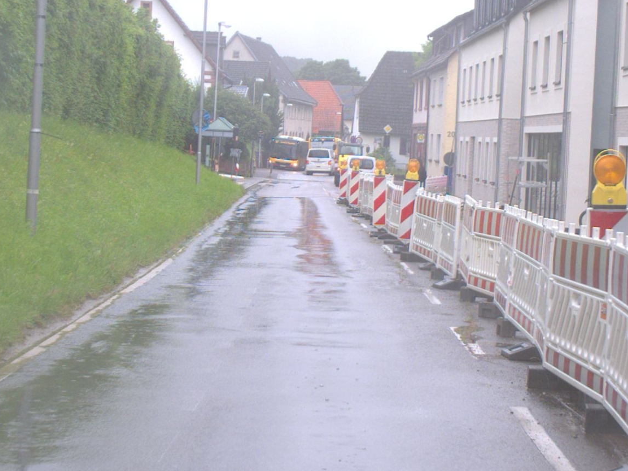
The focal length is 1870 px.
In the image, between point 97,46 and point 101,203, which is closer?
point 101,203

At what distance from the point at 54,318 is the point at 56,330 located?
266 millimetres

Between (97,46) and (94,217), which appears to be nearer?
(94,217)

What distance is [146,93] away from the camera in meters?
63.9

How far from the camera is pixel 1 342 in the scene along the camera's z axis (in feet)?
45.2

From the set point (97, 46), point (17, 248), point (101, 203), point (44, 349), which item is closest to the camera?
point (44, 349)

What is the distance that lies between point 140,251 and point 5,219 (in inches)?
200

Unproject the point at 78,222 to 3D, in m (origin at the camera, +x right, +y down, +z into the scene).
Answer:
(-3.04, -0.17, 24.16)

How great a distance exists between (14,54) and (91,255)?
1680 cm

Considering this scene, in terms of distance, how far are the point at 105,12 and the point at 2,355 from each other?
3515 centimetres

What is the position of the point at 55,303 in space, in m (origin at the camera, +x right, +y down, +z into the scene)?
(-2.31, 0.61, 16.70)

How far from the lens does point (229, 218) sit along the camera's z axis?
45.9 metres

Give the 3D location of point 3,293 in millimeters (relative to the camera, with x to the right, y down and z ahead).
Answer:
(-2704, 498, 16222)

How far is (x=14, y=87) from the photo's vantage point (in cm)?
3830

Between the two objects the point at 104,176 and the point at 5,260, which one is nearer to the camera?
the point at 5,260

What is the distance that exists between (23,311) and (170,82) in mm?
56361

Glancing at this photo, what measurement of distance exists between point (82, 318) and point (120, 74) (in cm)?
3736

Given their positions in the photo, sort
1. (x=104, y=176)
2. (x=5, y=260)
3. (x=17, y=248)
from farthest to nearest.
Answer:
(x=104, y=176), (x=17, y=248), (x=5, y=260)

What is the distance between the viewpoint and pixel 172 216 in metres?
34.7

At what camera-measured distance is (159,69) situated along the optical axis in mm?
64901

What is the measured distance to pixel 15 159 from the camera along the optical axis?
26.2 meters

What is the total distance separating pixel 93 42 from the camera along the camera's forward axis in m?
47.6

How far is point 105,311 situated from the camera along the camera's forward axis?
1967 cm
